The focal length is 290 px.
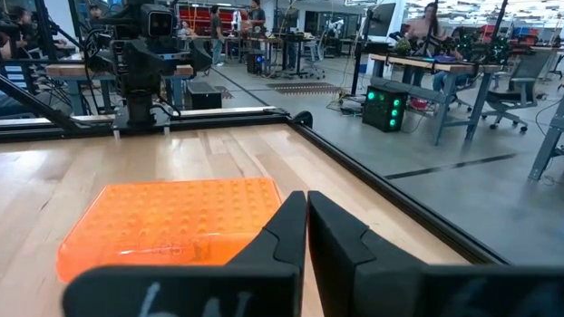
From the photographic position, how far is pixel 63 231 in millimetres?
354

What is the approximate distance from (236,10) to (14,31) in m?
3.993

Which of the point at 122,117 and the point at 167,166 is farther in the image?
the point at 122,117

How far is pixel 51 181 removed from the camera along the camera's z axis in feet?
1.527

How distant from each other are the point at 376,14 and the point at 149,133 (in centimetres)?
367.2

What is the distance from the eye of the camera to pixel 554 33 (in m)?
4.094

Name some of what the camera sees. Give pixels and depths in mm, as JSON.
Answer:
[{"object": "box", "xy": [172, 222], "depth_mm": 278}]

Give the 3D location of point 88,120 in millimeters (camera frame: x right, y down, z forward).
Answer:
(-466, -93, 698)

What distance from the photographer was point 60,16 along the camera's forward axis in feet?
6.768

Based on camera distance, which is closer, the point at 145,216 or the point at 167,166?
the point at 145,216

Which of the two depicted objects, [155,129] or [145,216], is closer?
[145,216]

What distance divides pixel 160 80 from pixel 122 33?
0.130m

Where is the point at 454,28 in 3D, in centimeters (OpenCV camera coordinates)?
(200.2, -150.9, 340.8)

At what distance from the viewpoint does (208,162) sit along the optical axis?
0.559m

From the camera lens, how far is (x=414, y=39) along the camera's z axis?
3.342m

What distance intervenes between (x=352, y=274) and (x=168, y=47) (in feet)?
1.933

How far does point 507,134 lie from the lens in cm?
355.7

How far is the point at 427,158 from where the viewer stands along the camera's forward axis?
2.811 metres
